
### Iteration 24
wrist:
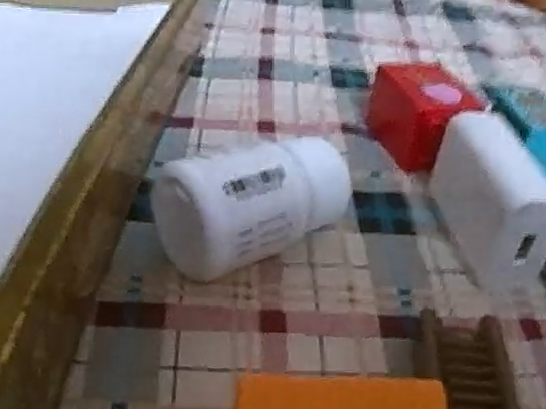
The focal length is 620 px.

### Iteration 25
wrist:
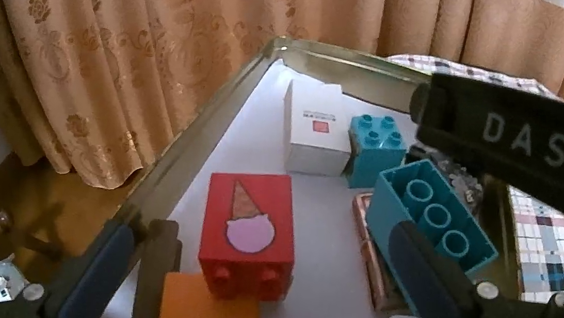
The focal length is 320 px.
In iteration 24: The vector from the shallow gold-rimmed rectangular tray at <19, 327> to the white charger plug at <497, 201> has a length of 5.4 inches.
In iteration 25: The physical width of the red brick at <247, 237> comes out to 1.2 inches.
